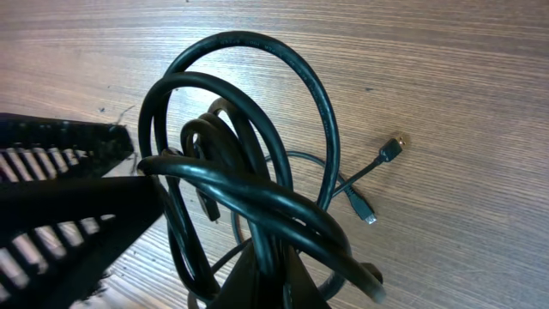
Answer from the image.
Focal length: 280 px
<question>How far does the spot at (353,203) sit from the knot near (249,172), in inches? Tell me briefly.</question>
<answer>Estimated: 8.7 inches.</answer>
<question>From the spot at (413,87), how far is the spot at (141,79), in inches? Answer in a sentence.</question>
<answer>The distance is about 13.2 inches.</answer>
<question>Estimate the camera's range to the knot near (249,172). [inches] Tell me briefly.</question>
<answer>About 3.4 inches from the camera.</answer>
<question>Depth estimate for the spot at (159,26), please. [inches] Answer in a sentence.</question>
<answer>It's roughly 14.5 inches from the lens.</answer>
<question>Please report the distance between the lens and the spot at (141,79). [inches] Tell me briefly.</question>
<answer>15.0 inches.</answer>
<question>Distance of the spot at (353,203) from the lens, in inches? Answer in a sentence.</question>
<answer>Its depth is about 11.2 inches.</answer>
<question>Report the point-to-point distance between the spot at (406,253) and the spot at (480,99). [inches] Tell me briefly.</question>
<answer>Straight line: 6.2 inches.</answer>
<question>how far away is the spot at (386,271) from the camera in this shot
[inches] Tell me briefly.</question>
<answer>Around 10.9 inches.</answer>
